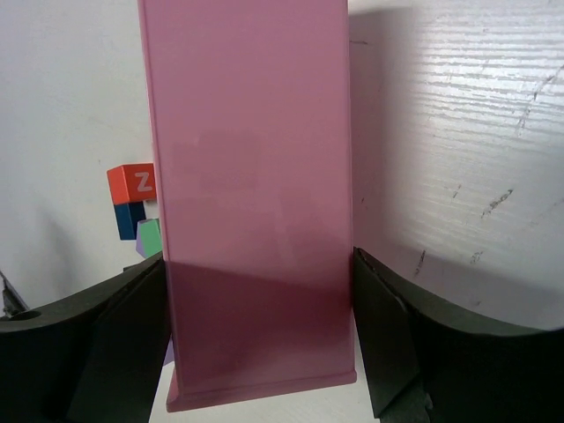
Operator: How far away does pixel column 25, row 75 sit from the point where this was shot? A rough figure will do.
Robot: 0.44 metres
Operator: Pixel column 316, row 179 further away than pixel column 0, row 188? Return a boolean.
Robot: false
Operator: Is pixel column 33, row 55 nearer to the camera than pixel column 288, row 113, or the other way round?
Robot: pixel column 288, row 113
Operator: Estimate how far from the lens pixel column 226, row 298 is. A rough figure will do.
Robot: 0.12 metres
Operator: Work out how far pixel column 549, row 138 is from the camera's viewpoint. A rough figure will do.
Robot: 0.13 metres
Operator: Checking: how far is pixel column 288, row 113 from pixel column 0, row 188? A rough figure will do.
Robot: 0.71 metres
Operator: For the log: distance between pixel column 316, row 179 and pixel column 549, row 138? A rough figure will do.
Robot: 0.09 metres
